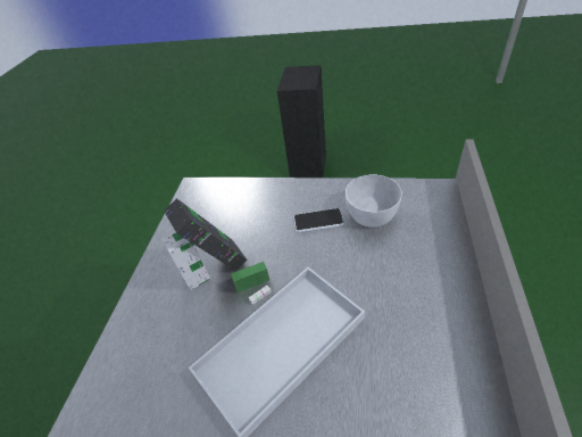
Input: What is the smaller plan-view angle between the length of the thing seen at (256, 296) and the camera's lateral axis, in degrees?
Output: 37
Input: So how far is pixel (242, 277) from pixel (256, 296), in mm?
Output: 60
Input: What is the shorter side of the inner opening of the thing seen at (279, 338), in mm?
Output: 179
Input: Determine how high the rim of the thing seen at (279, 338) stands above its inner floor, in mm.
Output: 26
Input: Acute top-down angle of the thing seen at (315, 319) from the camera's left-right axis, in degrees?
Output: 43
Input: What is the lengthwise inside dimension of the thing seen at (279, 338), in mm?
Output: 361
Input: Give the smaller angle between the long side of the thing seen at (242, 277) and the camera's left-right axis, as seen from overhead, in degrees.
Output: 22
